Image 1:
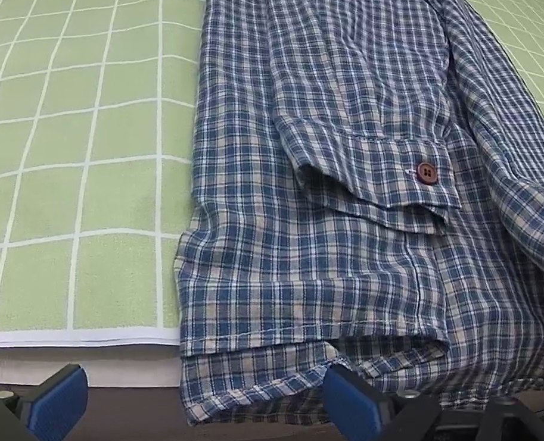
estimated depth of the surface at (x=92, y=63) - 27.3 centimeters
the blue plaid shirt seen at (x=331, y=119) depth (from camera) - 24.5 centimeters
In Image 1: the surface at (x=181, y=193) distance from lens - 22.0 centimeters
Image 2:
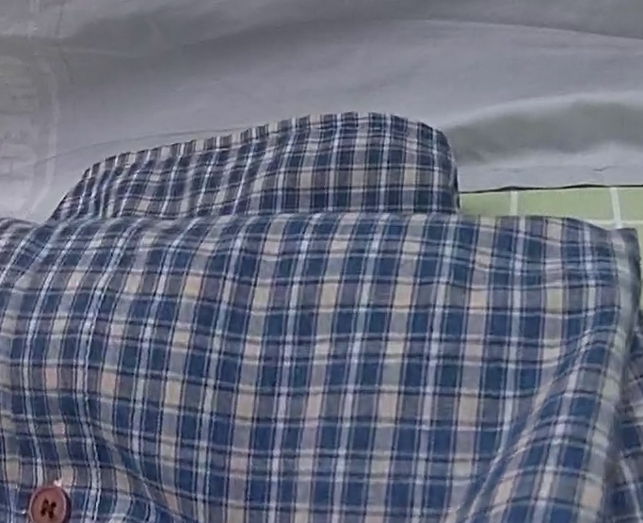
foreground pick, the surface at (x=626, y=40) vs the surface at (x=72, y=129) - the surface at (x=626, y=40)
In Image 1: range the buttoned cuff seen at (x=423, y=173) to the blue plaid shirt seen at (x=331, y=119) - 5.8 centimeters
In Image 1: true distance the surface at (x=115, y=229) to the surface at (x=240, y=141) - 7.9 centimeters
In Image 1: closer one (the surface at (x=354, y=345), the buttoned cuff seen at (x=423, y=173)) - the surface at (x=354, y=345)
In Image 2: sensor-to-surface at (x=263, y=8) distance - 29.2 centimeters
